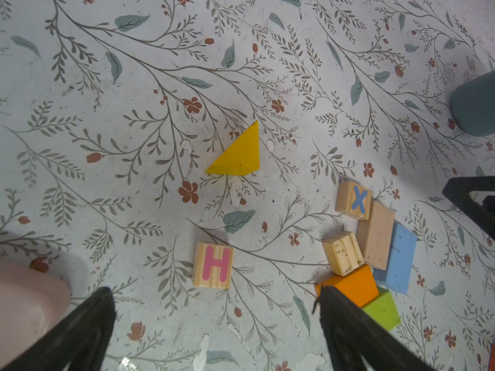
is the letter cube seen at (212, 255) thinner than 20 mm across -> nope
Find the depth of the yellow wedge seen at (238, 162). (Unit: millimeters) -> 174 mm
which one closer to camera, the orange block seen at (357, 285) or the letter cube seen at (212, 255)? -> the letter cube
